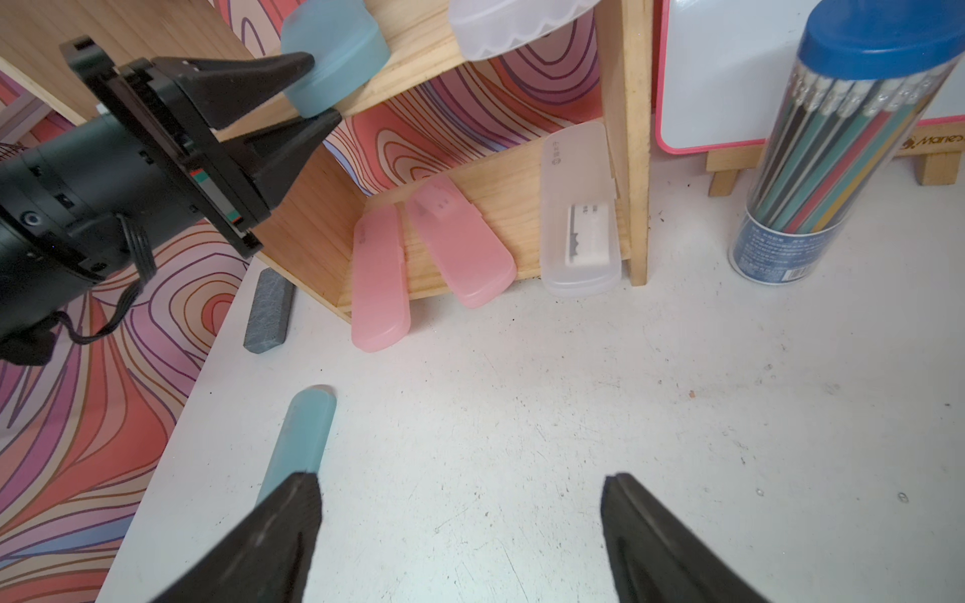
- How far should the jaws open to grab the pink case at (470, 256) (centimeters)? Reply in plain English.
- Looks like 7.6 cm.
